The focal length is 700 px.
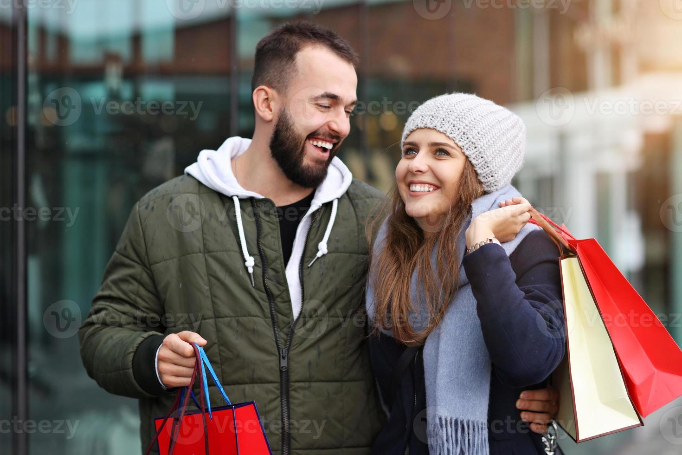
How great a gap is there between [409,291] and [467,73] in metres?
5.61

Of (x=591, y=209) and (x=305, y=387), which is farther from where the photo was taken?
(x=591, y=209)

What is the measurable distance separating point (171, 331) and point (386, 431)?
0.88 meters

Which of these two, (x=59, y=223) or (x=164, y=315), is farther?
(x=59, y=223)

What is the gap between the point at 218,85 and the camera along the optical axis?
4.95 metres

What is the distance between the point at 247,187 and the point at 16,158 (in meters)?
1.94

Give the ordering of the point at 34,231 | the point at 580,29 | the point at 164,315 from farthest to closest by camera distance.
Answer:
the point at 580,29, the point at 34,231, the point at 164,315

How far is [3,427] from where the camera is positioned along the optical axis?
159 inches

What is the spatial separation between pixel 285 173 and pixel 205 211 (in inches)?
14.2

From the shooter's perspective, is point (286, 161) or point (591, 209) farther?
point (591, 209)

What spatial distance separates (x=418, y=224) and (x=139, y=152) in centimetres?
272

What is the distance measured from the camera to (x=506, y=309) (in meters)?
2.03

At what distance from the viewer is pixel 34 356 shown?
173 inches

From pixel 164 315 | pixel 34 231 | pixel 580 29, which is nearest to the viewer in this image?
pixel 164 315

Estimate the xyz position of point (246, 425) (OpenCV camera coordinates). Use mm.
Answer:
(-290, 608, 2145)

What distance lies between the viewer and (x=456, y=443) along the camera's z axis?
2.23 meters

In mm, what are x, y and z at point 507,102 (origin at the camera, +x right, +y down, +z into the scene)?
(1960, -1468, 8227)

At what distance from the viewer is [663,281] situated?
8.81 meters

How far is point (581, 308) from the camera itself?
2193 millimetres

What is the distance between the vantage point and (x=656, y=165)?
28.9 feet

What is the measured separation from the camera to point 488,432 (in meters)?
2.27

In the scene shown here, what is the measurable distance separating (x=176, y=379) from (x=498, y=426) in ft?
3.57

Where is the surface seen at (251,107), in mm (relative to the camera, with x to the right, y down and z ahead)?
(-641, -861, 5012)
